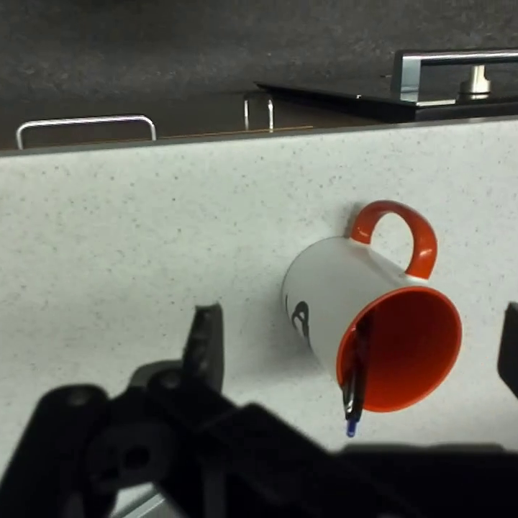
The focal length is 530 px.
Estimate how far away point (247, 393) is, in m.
0.41
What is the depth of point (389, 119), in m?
0.57
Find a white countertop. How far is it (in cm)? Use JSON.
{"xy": [11, 252], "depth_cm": 32.6}
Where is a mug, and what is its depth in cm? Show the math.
Position in the image: (339, 284)
Edge pixels: (341, 236), (424, 397)
Apparent size = sqrt((424 - 341)^2 + (397 - 236)^2) = 181 px
Actual size ≈ 12.1 cm
Depth = focal length * actual size / apparent size = 530 * 12.1 / 181 = 35.4 cm
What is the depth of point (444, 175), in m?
0.39
